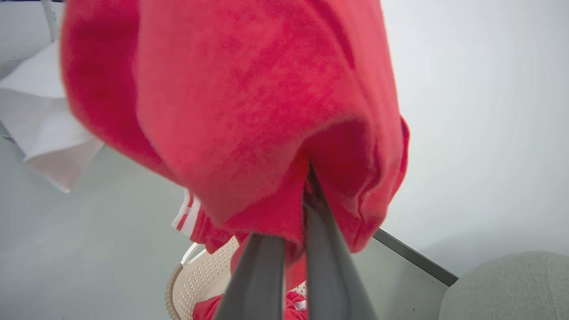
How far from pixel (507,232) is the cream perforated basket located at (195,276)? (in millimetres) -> Roughly 602 millimetres
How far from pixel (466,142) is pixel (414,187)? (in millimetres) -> Roughly 147 millimetres
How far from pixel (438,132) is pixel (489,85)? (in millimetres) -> Roughly 110 millimetres
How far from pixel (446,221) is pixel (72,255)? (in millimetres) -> Roughly 875 millimetres
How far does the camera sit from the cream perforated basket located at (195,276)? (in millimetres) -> Roughly 401 millimetres
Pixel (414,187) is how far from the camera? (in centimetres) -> Roughly 50.4 centimetres
